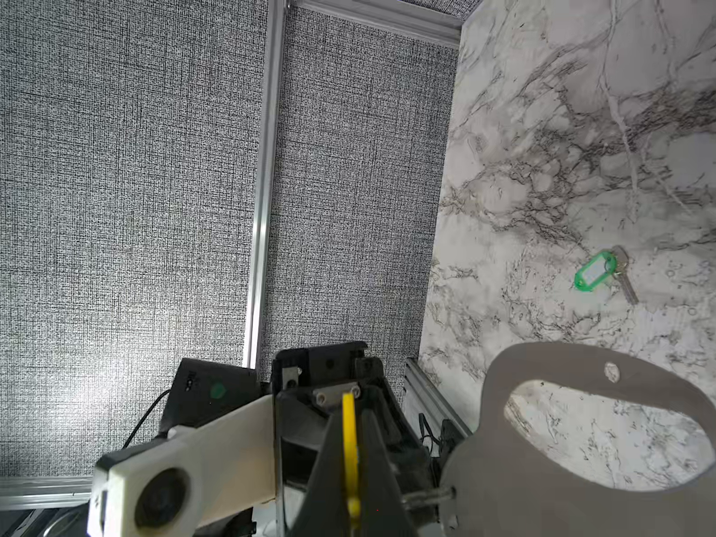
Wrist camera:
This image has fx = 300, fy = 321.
Pixel 244,183 is how far from the camera?
Answer:
25.8 inches.
Which of pixel 468,403 and pixel 62,281 is the camera farther from?
Answer:
Pixel 62,281.
Do you think pixel 534,170 or pixel 181,280 is closer to the camera?
Answer:
Pixel 534,170.
I need to know: is pixel 213,125 nearer the camera than pixel 492,295 is? Write 1 for yes and 0 for no.
Answer:
0
